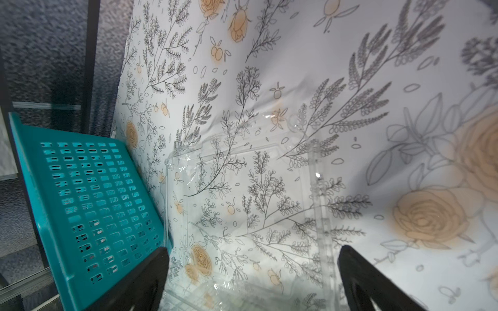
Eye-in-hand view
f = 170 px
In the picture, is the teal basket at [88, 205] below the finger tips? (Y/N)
N.

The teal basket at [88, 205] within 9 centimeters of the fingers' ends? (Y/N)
N.

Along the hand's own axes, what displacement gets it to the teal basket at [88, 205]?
18.9 centimeters left, 4.8 centimeters down, 9.2 centimeters forward.

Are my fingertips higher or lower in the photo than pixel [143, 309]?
Higher.

